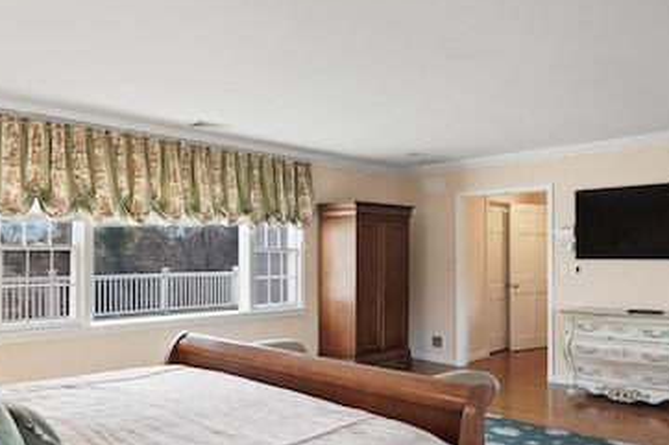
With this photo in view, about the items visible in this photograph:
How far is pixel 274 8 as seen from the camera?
265 cm

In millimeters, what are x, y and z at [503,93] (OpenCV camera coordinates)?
(1180, -891, 3933)

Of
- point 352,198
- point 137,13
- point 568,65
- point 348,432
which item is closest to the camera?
point 348,432

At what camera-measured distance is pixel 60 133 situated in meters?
4.42

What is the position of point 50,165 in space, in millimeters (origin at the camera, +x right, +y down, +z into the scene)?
(-2117, -419, 4357)

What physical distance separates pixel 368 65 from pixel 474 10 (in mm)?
858

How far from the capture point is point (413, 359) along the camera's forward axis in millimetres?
7049

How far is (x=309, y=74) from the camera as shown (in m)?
3.56

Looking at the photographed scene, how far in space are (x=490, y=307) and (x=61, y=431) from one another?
247 inches

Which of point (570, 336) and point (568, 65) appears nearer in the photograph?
point (568, 65)

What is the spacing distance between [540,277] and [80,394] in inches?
275

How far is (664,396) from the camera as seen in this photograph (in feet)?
15.3

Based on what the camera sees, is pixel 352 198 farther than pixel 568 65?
Yes

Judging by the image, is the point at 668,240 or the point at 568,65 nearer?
the point at 568,65

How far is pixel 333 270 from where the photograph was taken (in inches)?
243

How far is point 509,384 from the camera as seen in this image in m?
5.68

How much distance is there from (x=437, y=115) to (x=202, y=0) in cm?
239

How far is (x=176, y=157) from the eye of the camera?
16.6 ft

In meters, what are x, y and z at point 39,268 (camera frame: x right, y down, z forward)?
(-2.27, 0.37, 4.45)

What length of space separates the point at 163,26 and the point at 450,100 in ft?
6.85

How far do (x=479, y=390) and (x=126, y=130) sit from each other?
12.7 ft

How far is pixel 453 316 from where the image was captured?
6.75 m

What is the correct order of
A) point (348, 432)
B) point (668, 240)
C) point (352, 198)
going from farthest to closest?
1. point (352, 198)
2. point (668, 240)
3. point (348, 432)
